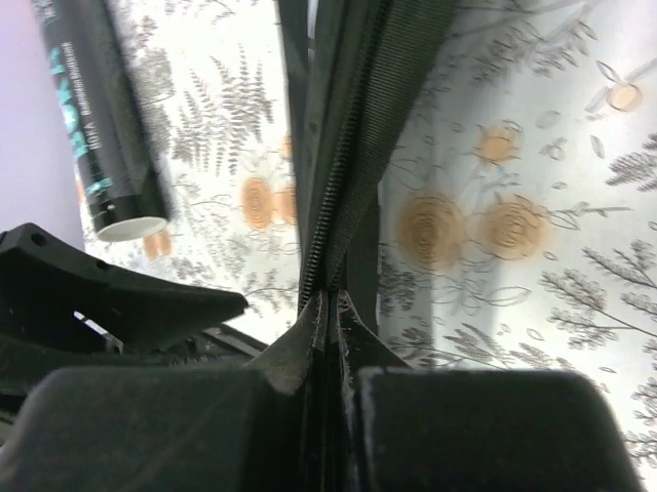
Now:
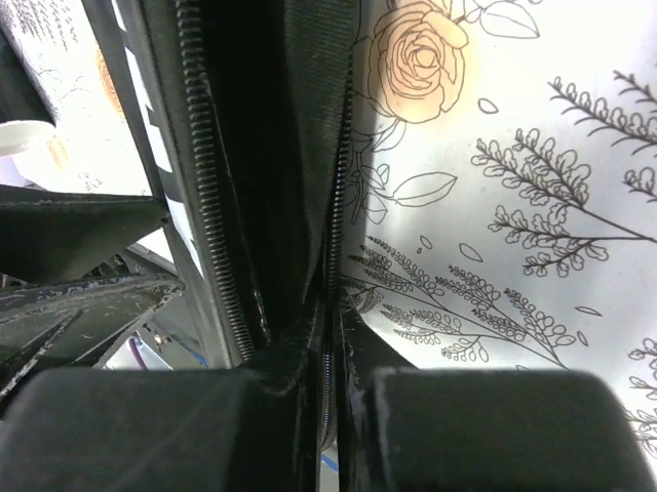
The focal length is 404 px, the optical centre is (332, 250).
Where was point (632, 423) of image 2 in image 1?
on the gripper
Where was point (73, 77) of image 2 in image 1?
[213, 193]
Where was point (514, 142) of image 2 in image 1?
[563, 275]
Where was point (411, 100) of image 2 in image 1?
[504, 247]
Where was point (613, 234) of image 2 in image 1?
[618, 325]
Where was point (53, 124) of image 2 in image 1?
[167, 221]
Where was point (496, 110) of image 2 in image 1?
[555, 258]
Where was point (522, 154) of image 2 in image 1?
[567, 281]
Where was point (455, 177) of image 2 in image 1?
[528, 290]
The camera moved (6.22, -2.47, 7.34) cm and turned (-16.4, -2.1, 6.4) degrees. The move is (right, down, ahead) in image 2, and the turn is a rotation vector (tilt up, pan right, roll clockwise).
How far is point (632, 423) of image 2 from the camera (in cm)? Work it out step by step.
In image 1: it moves with the camera, so can't triangulate
Depth by eye ≈ 3.1 cm
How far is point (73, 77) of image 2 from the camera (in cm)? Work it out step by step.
In image 1: (213, 193)
Lens distortion: small
Corrected for the turn = (213, 193) rotated by (16.4, 2.1, -6.4) degrees = (207, 83)
Shift in x = 207 - 73 = 134 px
Pixels from centre = 207 - 332 = -125 px
Depth = (focal length · move right - pixels from centre · move ahead) / shift = (404 · 6.22 - (-125) · 7.34) / 134 = (2512.88 - (-917.5)) / 134 = 3430.38 / 134 = 25.6 cm
